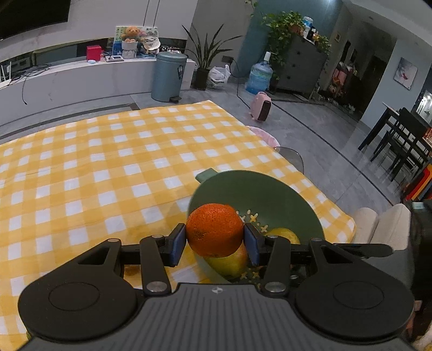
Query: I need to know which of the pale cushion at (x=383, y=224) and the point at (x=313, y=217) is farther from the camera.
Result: pale cushion at (x=383, y=224)
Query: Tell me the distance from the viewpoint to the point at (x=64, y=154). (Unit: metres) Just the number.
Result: 0.345
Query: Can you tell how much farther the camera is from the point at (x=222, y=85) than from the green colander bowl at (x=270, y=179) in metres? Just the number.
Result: 1.731
